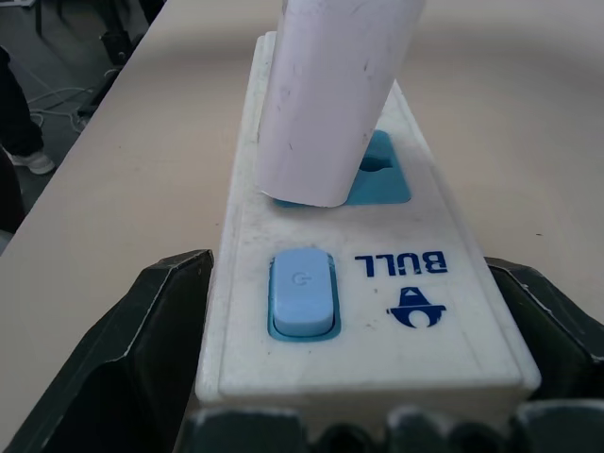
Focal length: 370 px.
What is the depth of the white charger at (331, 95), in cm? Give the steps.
Physical size ≈ 2.2 cm
Endpoints: (269, 83), (383, 106)
Size in the image = √((383 - 269)² + (106 - 83)²) = 116 px
Distance from the camera = focal length × physical size / size in the image = 370 × 2.2 / 116 = 7.0 cm
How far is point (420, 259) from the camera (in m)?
0.07
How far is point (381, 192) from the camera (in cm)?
8.6
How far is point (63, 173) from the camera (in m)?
0.17
